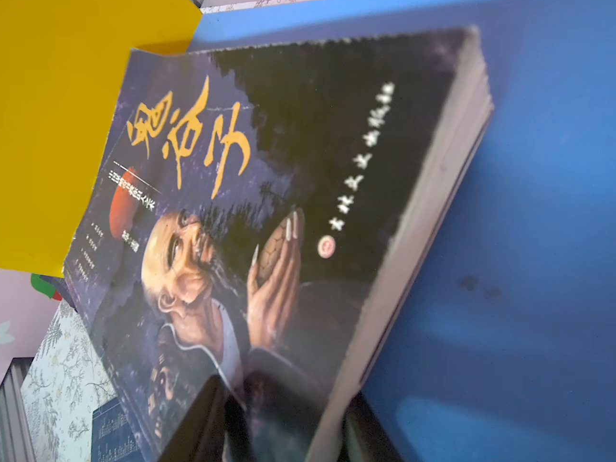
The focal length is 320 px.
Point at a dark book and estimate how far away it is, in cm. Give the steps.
Position in the image: (282, 169)
Opposite edges: (144, 460), (330, 41)
Size in the image = sqrt((330 - 144)^2 + (460 - 41)^2) = 458 px
Real size ≈ 14.7 cm
Depth = focal length * real size / size in the image = 320 * 14.7 / 458 = 10.3 cm
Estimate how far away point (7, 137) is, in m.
0.176
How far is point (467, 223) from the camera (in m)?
0.091
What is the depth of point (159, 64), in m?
0.178
